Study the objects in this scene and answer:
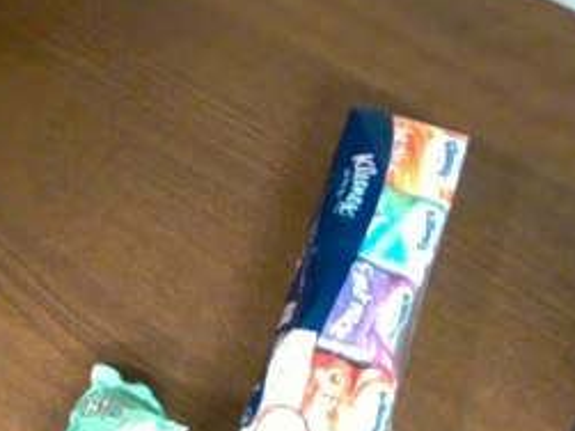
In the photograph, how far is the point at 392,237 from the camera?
1.380 feet

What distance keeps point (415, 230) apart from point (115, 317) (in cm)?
18.5

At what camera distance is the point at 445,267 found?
486mm

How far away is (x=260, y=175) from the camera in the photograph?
0.503 meters

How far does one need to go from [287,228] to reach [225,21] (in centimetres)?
17.9

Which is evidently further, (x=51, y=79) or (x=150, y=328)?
(x=51, y=79)

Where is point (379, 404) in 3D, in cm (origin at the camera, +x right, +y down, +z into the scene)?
(4.4, 9.4, 38.0)

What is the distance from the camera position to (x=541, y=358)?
1.521 feet

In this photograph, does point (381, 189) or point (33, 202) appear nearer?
point (381, 189)

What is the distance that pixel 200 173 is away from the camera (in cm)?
50.0

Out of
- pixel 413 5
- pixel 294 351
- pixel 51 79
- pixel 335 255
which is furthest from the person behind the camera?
pixel 413 5

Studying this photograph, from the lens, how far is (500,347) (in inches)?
18.27

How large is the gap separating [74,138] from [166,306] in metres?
0.140

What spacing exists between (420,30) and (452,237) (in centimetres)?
17.2

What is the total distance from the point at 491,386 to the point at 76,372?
24.3cm

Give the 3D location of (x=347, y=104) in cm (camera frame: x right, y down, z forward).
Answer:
(4.0, -7.9, 53.6)

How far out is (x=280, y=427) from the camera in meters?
0.369

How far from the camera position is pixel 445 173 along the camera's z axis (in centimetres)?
44.9

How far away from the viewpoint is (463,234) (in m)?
0.497

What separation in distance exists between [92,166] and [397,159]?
7.93 inches

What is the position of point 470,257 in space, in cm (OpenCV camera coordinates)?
(11.4, 2.7, 49.0)

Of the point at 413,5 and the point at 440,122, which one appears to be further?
the point at 413,5

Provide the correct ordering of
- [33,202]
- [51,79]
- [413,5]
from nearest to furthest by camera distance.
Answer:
[33,202]
[51,79]
[413,5]
